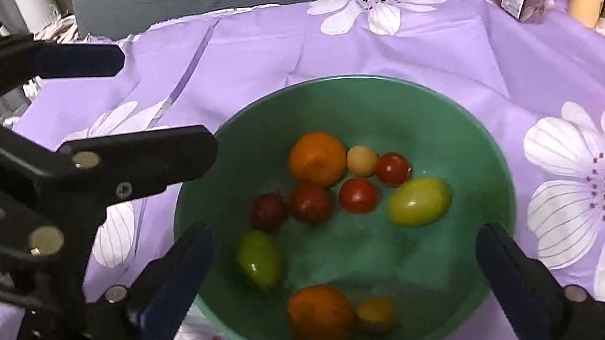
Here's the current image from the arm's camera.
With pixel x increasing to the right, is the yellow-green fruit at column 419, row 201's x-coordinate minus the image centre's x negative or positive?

positive

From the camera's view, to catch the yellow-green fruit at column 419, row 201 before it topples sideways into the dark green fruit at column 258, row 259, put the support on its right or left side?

left

